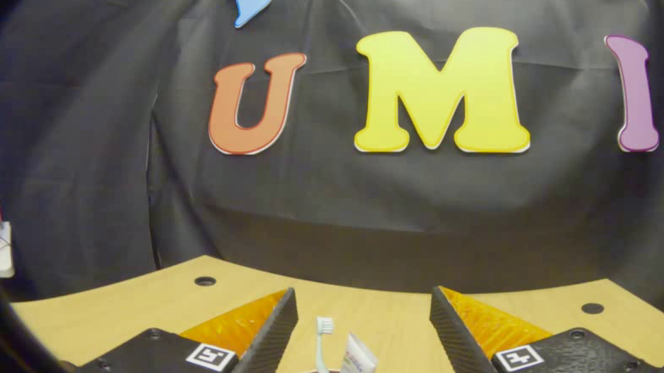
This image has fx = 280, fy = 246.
(1) Seen from the camera, which is farther off, the point at <434, 350> or the point at <194, 305>?
Solution: The point at <194, 305>.
(2) Which one's nearer, the point at <472, 311> or the point at <329, 209>?
Solution: The point at <472, 311>.
(3) Please tell me the depth of the point at <362, 167> as seen from the camera.
Solution: 0.568 metres.
(4) What's the z-distance of the point at <435, 23> from the camera?
Solution: 0.490 metres.
(5) Tell me if the point at <541, 29> is nearer to the camera than 0.2 metres. Answer yes or no.
Solution: No.
